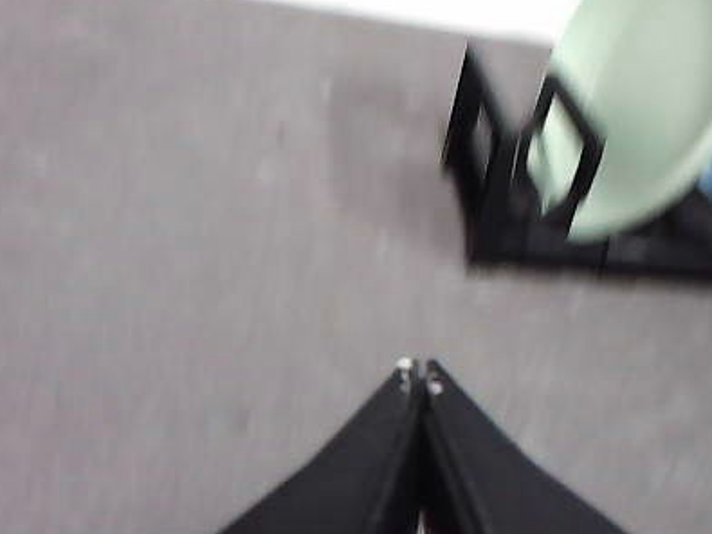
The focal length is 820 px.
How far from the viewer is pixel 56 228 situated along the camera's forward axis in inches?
15.80

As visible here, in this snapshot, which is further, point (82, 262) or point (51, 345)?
point (82, 262)

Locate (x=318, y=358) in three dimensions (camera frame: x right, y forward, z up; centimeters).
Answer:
(-1.6, 35.2, -3.9)

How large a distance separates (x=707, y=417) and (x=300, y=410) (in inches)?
7.02

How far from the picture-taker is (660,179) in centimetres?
37.9

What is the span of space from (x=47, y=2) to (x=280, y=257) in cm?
36.9

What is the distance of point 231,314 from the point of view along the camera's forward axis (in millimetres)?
367

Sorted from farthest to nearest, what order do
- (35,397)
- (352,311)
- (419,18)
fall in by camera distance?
(419,18), (352,311), (35,397)

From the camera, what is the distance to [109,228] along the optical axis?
0.408m

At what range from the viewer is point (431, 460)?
4.21 inches

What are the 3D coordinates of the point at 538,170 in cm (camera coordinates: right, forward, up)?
(11.1, 48.9, 5.9)

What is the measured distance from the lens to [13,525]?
26.9 cm

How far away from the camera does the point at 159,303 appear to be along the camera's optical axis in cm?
36.6

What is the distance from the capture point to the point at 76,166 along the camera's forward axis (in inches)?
17.73

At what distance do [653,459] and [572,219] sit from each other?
0.480ft

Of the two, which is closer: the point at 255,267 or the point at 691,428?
the point at 691,428

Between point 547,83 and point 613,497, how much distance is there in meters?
0.271
